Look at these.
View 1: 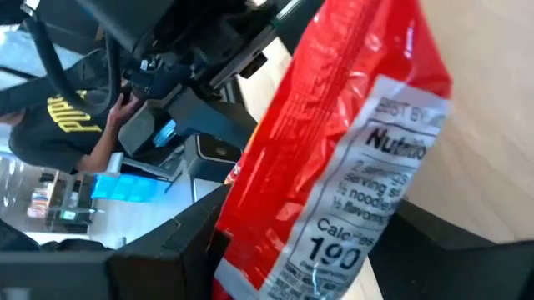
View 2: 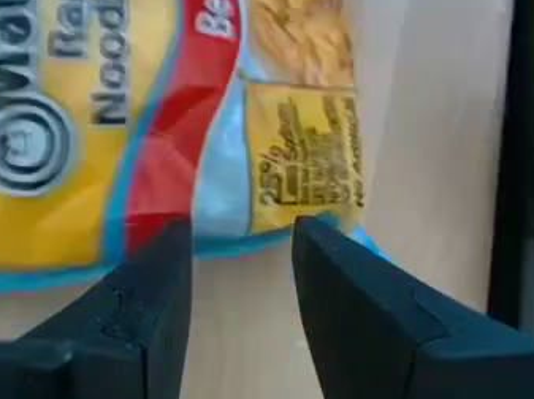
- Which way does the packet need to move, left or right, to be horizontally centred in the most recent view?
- right
